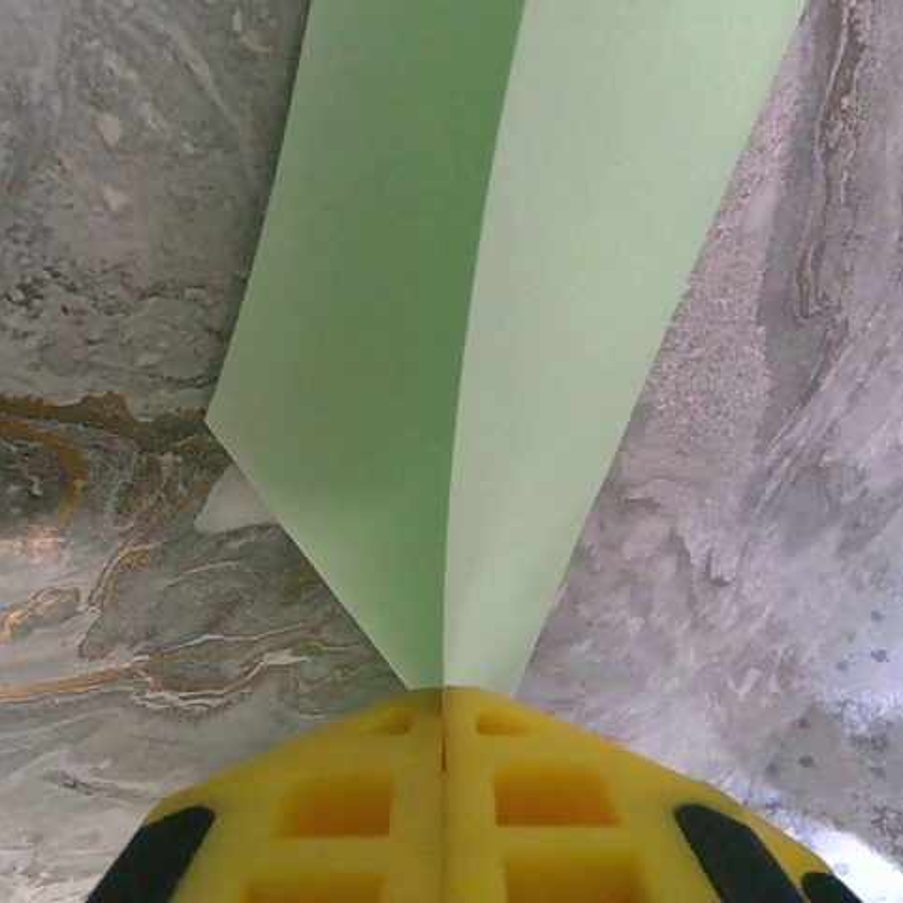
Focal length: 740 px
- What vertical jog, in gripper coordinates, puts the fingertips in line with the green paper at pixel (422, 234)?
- up by 5.9 cm
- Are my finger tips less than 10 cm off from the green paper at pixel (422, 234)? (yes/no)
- yes
